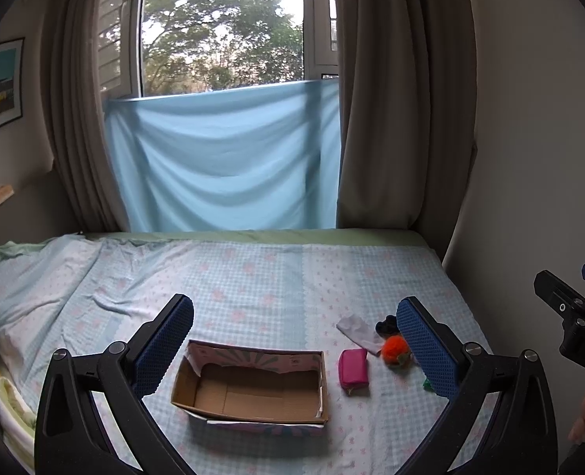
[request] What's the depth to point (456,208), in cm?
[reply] 89.2 centimetres.
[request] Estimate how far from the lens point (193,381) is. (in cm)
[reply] 48.3 centimetres.
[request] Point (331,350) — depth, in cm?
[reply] 60.1 centimetres.
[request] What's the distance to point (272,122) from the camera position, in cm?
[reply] 103.2 centimetres.
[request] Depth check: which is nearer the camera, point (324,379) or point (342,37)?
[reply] Point (324,379).
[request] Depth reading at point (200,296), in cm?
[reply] 77.8 centimetres.
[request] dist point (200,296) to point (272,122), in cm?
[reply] 81.1 centimetres.
